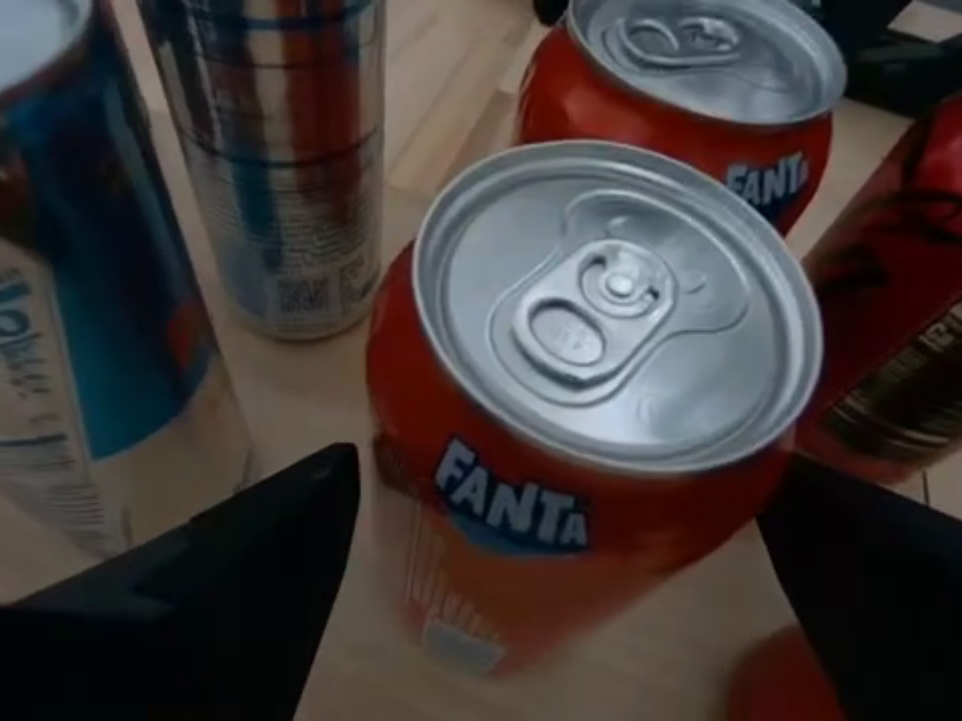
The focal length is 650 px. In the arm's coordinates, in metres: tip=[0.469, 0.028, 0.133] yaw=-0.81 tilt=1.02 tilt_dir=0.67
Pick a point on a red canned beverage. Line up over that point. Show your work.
Red canned beverage: pixel (594, 349)
Spot straight below the gripper: (564, 479)
Error right in the picture ≈ -0.005 m, after correcting for the viewing angle (in raw pixels, the point is right of the landing spot)
Error up in the picture ≈ -0.001 m
Picture right, in the arm's axes = (cos(yaw), sin(yaw)) = (cos(-0.81), sin(-0.81)) = (0.689, -0.724)
Picture up, in the arm's axes = (-sin(yaw), cos(yaw)) = (0.724, 0.689)
Move = error right × picture right + error up × picture up = -0.005 × (0.689, -0.724) + (-0.001) × (0.724, 0.689) = (-0.004, 0.003) m
Goal = tip + move = (0.469, 0.028) + (-0.004, 0.003) = (0.465, 0.031) m
Length of the move = √((-0.004)² + 0.003²) = 0.005 m
Lined up before the move (within 0.02 m)? 0.005 < 0.02, so yes
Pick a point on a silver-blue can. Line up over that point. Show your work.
Silver-blue can: pixel (269, 63)
Spot straight below the gripper: (564, 479)
Error right in the picture ≈ -0.064 m
Error up in the picture ≈ 0.083 m
Picture right, in the arm's axes = (cos(yaw), sin(yaw)) = (cos(-0.81), sin(-0.81)) = (0.689, -0.724)
Picture up, in the arm's axes = (-sin(yaw), cos(yaw)) = (0.724, 0.689)
Move = error right × picture right + error up × picture up = -0.064 × (0.689, -0.724) + 0.083 × (0.724, 0.689) = (0.016, 0.104) m
Goal = tip + move = (0.469, 0.028) + (0.016, 0.104) = (0.485, 0.132) m
Length of the move = √(0.016² + 0.104²) = 0.105 m
Lined up before the move (within 0.02 m)? 0.105 ≥ 0.02, so no
